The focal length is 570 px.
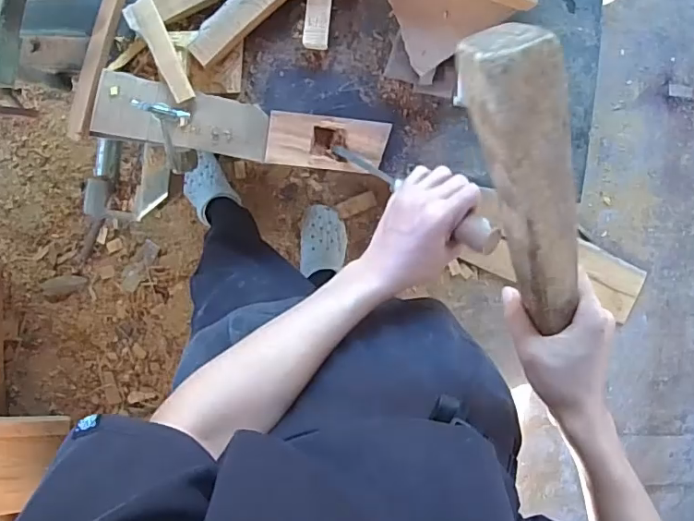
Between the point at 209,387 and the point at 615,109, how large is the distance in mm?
1432

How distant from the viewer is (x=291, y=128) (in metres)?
0.68

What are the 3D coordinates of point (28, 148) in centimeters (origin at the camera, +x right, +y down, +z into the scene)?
(-88.7, -29.8, 137.4)

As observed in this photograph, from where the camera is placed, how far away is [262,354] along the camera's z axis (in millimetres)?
469

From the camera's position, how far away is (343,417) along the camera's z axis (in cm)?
44.8

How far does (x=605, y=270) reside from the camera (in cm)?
149.1

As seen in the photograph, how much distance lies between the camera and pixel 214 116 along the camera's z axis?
685mm

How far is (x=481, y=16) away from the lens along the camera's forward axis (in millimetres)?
641

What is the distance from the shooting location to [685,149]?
58.27 inches

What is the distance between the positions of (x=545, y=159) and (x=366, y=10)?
0.46 metres

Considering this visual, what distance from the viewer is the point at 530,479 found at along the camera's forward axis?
5.443 feet

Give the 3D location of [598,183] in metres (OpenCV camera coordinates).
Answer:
(0.705, -0.211, 1.474)

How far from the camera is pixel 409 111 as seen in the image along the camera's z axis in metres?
0.72

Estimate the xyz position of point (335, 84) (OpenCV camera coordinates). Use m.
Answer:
(-0.016, -0.227, 0.711)

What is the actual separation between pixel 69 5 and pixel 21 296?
1.02 m
